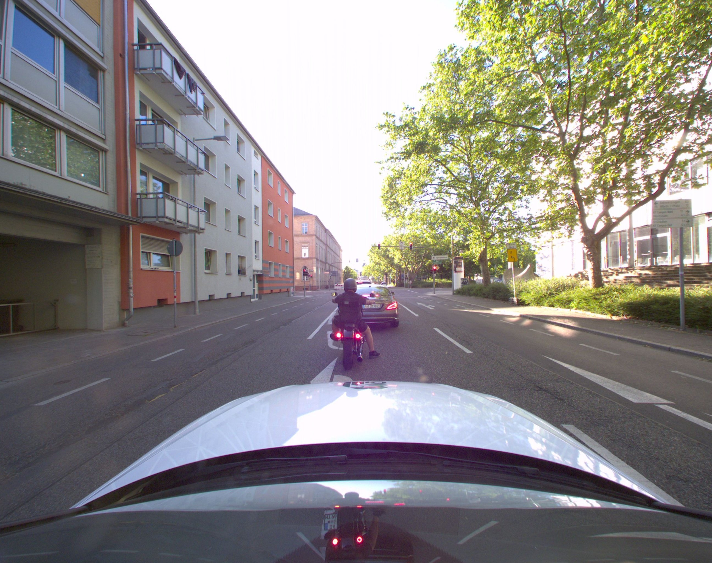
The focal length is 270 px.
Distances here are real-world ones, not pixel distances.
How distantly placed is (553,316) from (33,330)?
17.9m

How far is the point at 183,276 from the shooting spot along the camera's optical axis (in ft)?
41.1

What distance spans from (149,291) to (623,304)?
17.4 metres

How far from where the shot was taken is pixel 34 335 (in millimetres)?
7923

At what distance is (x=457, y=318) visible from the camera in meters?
10.8

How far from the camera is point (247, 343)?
7.17 metres

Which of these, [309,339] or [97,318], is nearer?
[309,339]

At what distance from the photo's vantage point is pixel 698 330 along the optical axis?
7.00 meters

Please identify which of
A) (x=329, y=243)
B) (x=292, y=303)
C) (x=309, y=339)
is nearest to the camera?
(x=309, y=339)

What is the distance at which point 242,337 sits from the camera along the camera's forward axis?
7.82m

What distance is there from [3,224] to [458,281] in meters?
32.6

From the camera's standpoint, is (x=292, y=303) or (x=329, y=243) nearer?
(x=292, y=303)

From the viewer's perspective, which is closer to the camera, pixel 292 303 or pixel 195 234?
pixel 195 234

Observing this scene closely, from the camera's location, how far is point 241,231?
62.9 feet

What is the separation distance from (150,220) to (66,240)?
92.4 inches

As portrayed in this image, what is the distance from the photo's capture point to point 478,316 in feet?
37.5

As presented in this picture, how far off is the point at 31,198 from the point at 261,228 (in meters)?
16.1

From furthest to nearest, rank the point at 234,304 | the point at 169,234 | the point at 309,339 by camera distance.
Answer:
the point at 234,304 > the point at 169,234 > the point at 309,339

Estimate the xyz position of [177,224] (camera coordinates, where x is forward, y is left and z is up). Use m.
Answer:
(10.69, 7.36, 2.19)

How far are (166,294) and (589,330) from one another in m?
15.6

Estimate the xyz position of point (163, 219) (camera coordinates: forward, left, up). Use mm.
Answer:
(9990, 7407, 2222)

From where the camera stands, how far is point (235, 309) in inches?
605

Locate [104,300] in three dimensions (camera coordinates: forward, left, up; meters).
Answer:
(8.91, 8.58, -0.66)
